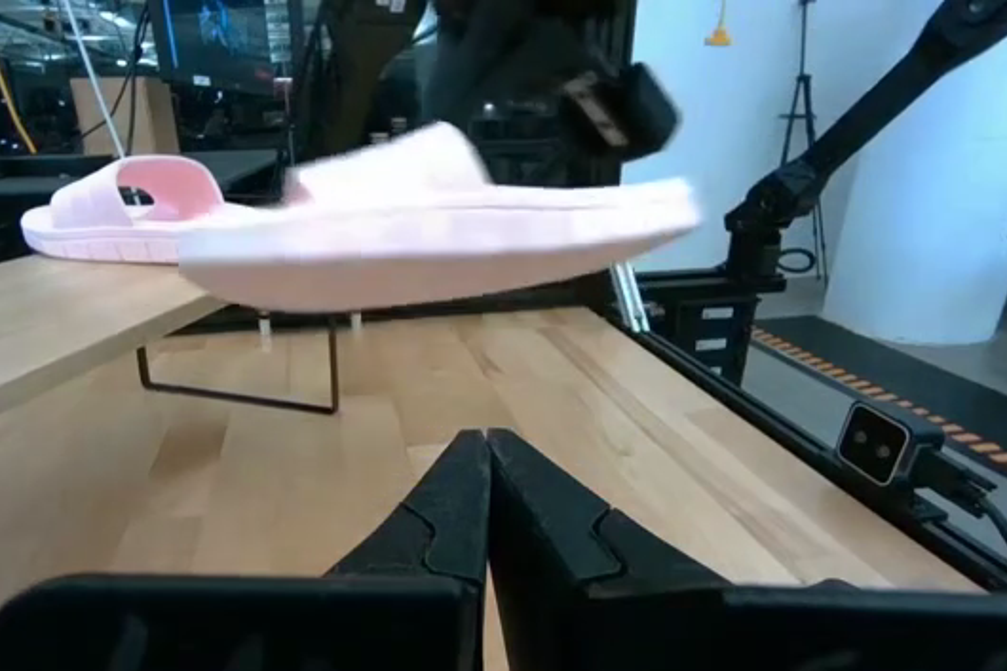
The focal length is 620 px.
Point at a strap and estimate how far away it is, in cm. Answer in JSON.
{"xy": [175, 179], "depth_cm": 44.5}
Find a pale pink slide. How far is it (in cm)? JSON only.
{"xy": [415, 238], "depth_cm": 22.6}
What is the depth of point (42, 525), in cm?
38.9
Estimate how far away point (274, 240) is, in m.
0.21
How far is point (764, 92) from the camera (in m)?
3.20
